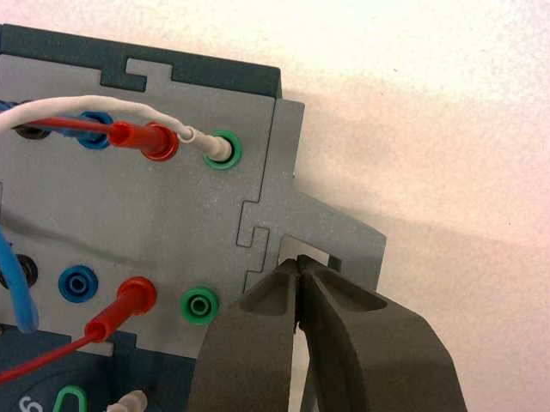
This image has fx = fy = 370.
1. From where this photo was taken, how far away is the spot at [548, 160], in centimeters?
20.9 centimeters
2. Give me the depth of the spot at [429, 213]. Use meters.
0.213 meters
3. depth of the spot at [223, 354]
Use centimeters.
7.1 centimeters
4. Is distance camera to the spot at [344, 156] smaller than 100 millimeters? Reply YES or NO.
NO
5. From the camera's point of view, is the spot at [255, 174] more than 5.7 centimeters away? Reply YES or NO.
YES
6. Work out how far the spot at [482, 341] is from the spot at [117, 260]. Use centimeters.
21.2 centimeters
